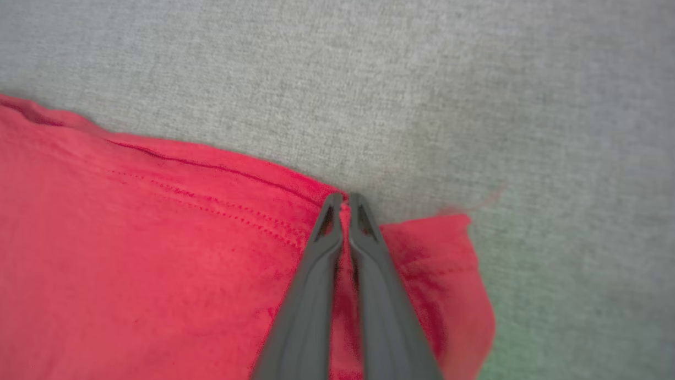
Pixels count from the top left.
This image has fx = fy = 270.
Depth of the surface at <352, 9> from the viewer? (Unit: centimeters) 10.7
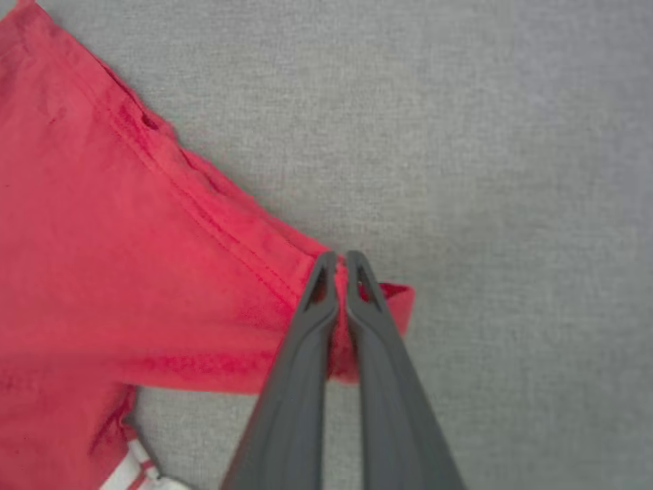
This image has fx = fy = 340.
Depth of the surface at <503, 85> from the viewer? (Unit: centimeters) 15.6
